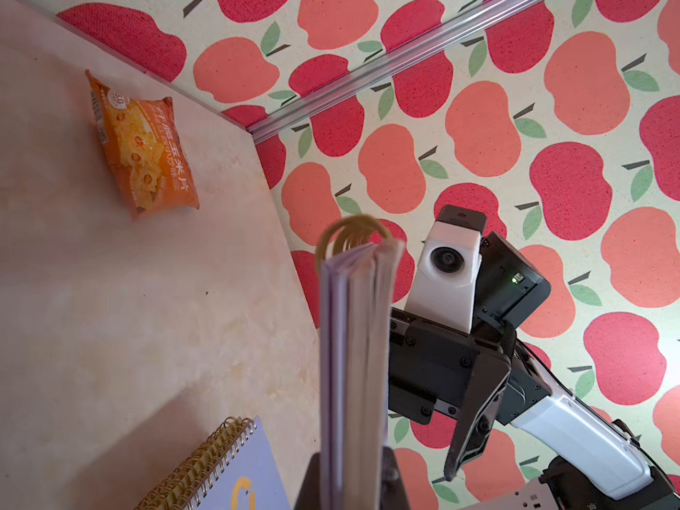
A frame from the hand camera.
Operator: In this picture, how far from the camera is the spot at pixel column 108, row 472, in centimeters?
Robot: Approximately 26.4 cm.
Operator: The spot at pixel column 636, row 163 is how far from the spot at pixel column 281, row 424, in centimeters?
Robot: Around 79.7 cm, point to point.
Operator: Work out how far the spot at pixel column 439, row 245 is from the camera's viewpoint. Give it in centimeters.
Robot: Close to 23.7 cm.
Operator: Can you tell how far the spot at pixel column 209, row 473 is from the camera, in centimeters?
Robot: I'd estimate 27.3 cm.
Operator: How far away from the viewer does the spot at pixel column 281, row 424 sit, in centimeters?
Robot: Around 51.3 cm.
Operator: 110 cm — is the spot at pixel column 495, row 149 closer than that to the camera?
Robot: Yes
